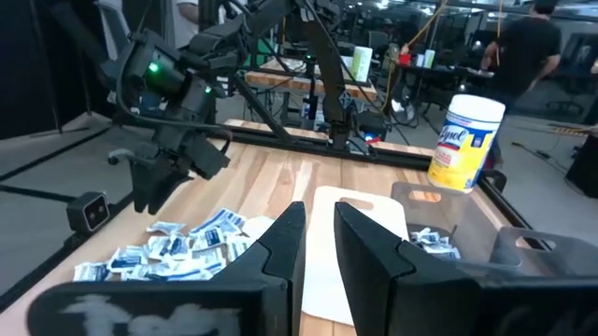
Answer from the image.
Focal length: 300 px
### Is the small white packet seen at 90,271 found on the right side of the jaws from the camera's view?
no

### For pointing straight at the small white packet seen at 90,271, is the needed shift up or down in the camera frame?
down

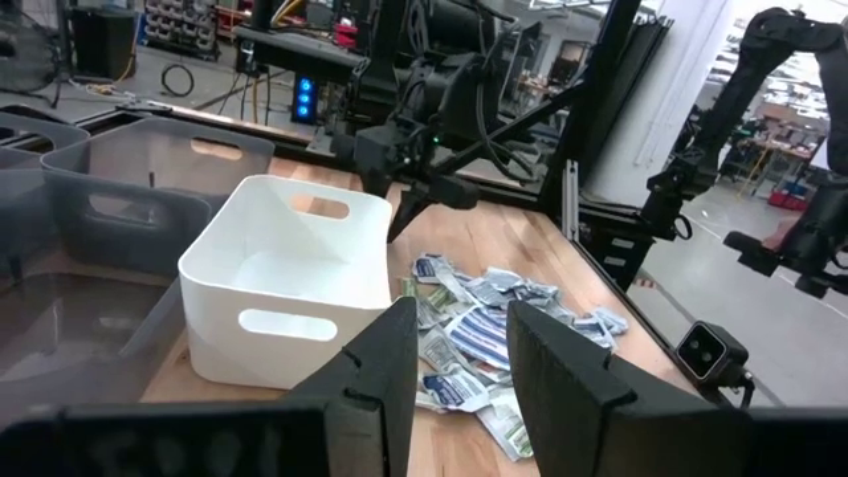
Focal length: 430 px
### Is the small dark bin seen at 119,223 found on the right side of the jaws from the camera's view?
no

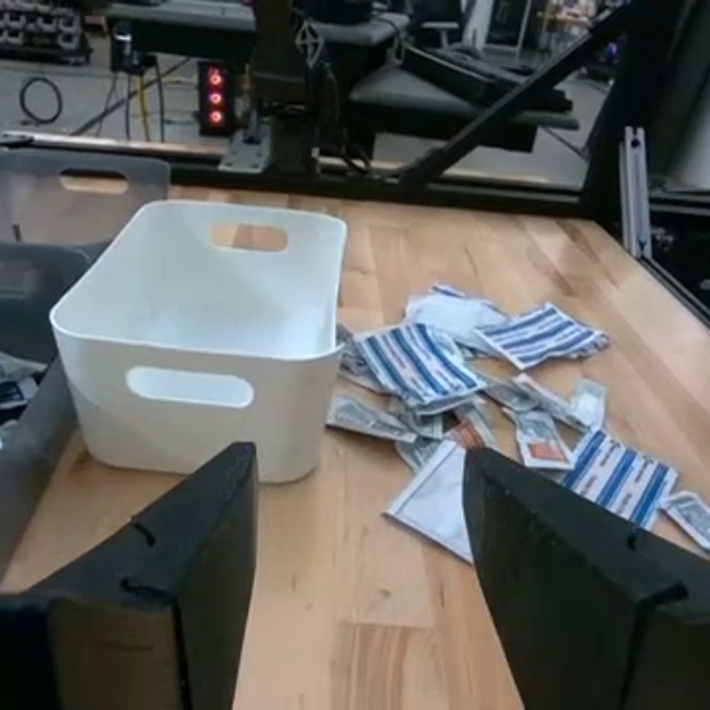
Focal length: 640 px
### Is the blue-striped knuckle bandage packet seen at 411,354 found on the right side of the jaws from the camera's view?
yes

